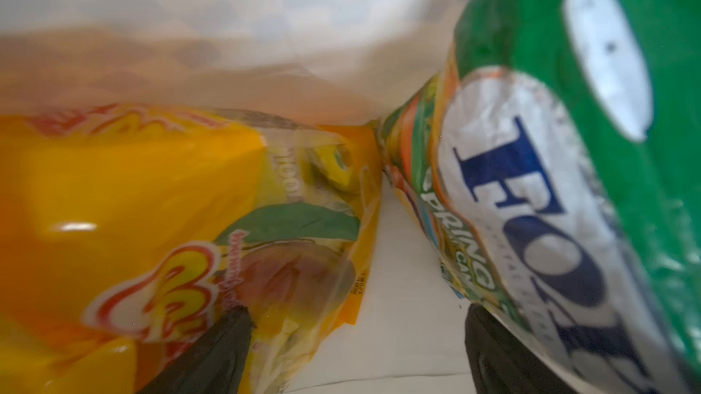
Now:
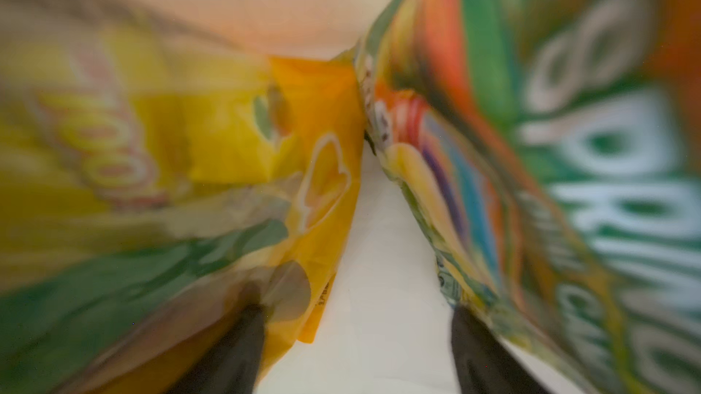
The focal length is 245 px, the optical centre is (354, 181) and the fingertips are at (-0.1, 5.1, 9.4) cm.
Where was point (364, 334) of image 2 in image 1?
[391, 321]
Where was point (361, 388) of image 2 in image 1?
[390, 367]
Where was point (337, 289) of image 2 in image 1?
[370, 284]
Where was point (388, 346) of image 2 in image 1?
[410, 331]
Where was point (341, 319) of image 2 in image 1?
[374, 309]
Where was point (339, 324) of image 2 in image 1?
[372, 313]
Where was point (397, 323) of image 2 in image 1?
[415, 311]
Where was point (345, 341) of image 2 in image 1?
[377, 327]
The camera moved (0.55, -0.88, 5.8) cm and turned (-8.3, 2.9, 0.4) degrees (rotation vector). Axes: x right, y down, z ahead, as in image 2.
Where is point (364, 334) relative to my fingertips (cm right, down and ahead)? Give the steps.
In image 1: (391, 321)
Lens distortion: small
With the camera's turn undone = (391, 321) rotated by (8.3, -2.9, -0.4) degrees = (377, 276)
Disparity in y = 276 - 334 = -58 px
Pixels from centre = 276 - 181 = 95 px
Depth = (focal length * move down - pixels from centre * move ahead) / disparity = (245 * (-0.88) - 95 * 5.8) / (-58) = (-215.6 - 551) / (-58) = -766.6 / (-58) = 13.2 cm
Right of the camera ≈ 0.5 cm
Down from the camera ≈ 7.7 cm
Offset = (right, down, depth) - fingertips = (0.5, 7.7, 13.2) - (-0.1, 5.1, 9.4) = (0.6, 2.6, 3.8) cm
Between the fingers? no
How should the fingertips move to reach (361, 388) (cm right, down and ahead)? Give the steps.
In image 1: (390, 367)
Lens distortion: small
With the camera's turn undone = (390, 367) rotated by (8.3, -2.9, -0.4) degrees = (376, 315)
Disparity in y = 315 - 388 = -73 px
Pixels from centre = 315 - 181 = 134 px
Depth = (focal length * move down - pixels from centre * move ahead) / disparity = (245 * (-0.88) - 134 * 5.8) / (-73) = (-215.6 - 777.2) / (-73) = -992.8 / (-73) = 13.6 cm
Right of the camera ≈ 0.4 cm
Down from the camera ≈ 10.8 cm
Offset = (right, down, depth) - fingertips = (0.4, 10.8, 13.6) - (-0.1, 5.1, 9.4) = (0.5, 5.7, 4.2) cm
Between the fingers? no
